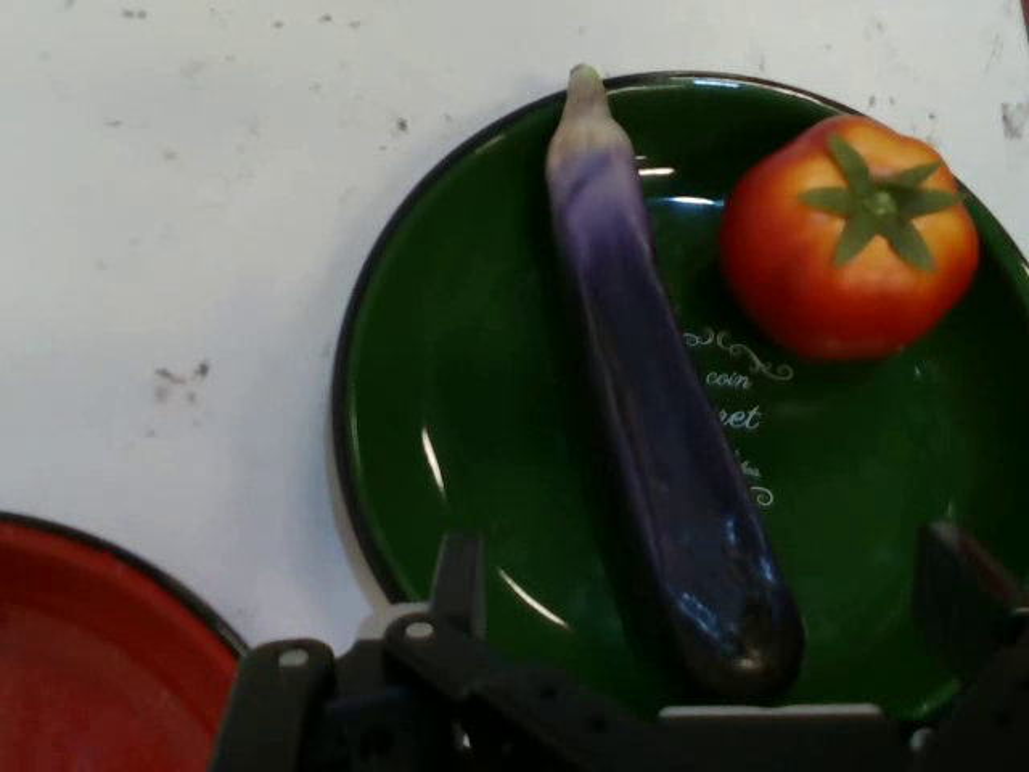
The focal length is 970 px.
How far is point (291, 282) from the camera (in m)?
0.338
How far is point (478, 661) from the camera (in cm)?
11.9
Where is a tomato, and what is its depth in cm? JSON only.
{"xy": [844, 242], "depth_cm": 27.9}
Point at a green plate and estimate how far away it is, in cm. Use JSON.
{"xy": [468, 388], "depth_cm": 32.1}
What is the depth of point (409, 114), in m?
0.363
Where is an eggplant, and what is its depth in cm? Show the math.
Location: (643, 370)
Edges: (556, 130), (758, 698)
Size in the image = sqrt((758 - 556)**2 + (698 - 130)**2) = 603 px
True size ~ 18.6 cm
Depth = focal length * true size / size in the image = 970 * 18.6 / 603 = 29.9 cm
